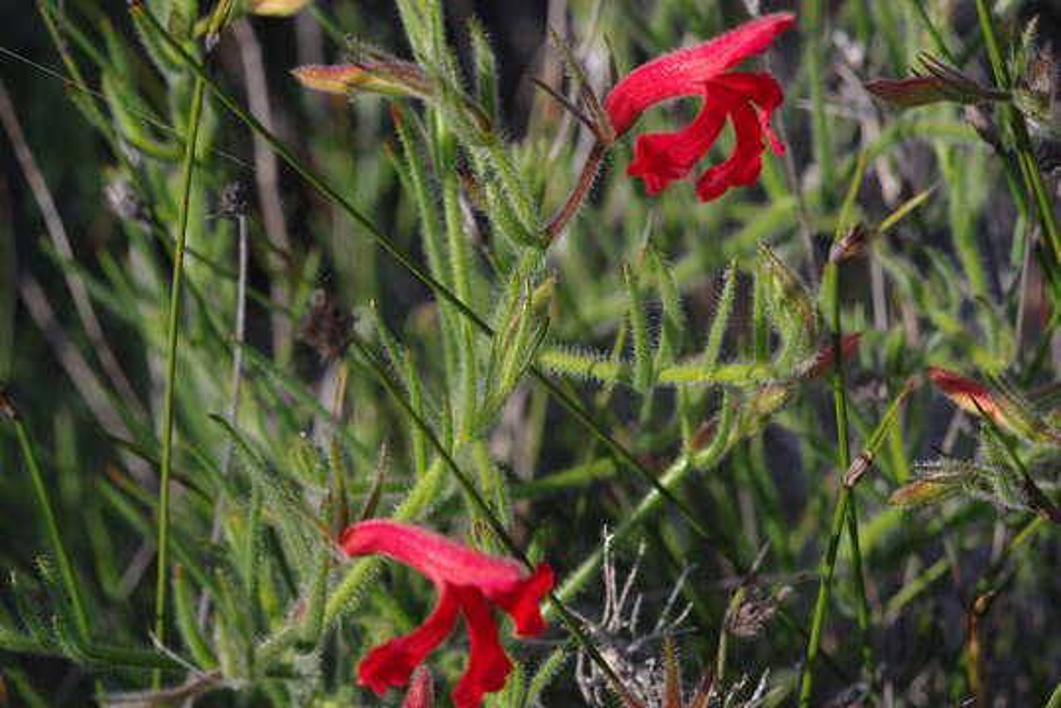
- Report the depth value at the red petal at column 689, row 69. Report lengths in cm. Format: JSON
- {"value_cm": 22.1}
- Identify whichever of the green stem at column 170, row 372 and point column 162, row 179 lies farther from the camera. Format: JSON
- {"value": "point column 162, row 179"}
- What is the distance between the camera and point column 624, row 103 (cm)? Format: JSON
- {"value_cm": 22.4}
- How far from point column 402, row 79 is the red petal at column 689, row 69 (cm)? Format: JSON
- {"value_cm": 3.5}
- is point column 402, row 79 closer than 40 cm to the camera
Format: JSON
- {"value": true}
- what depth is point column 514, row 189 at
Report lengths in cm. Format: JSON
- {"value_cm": 21.6}
